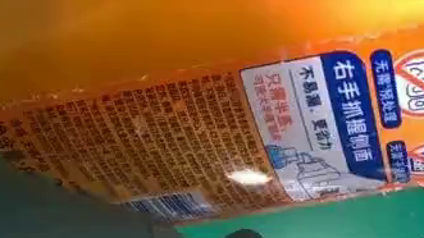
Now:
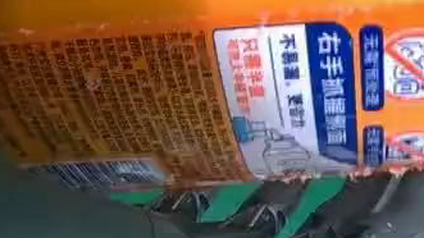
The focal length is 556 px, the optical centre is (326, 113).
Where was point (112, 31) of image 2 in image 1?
moved
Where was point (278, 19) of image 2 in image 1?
moved
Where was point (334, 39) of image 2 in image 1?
moved
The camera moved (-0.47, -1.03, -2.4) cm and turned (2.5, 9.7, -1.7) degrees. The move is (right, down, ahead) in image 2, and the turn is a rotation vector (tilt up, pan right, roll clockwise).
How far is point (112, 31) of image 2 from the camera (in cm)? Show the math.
Match in image 1: it moved, so can't triangulate
Depth ≈ 8.8 cm
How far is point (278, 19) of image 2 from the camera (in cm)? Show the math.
Match in image 1: it moved, so can't triangulate
Depth ≈ 8.6 cm
